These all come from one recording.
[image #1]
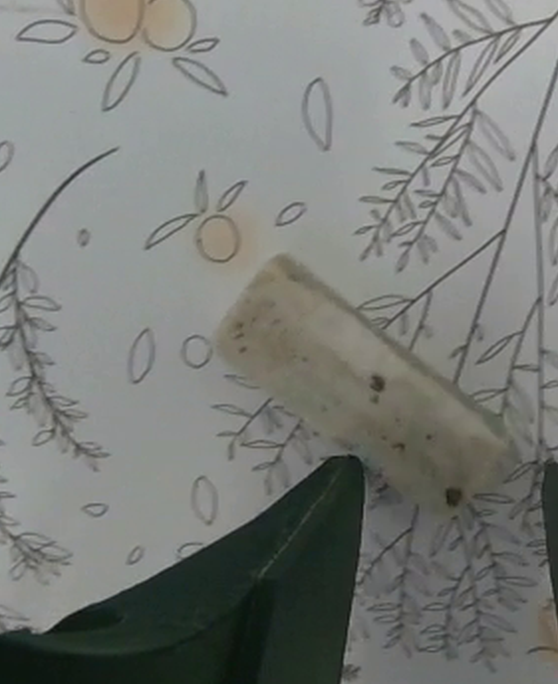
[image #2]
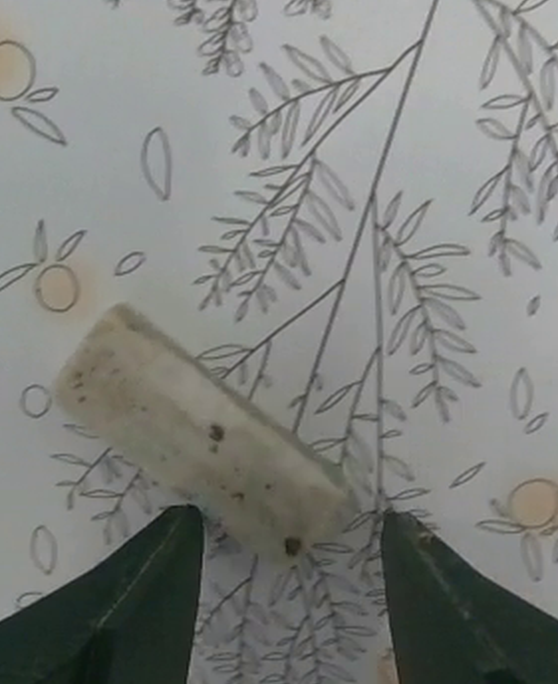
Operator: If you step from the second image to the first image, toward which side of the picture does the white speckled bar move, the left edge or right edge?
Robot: right edge
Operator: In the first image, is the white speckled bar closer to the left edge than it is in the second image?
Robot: no
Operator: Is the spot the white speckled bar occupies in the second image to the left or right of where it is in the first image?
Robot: left
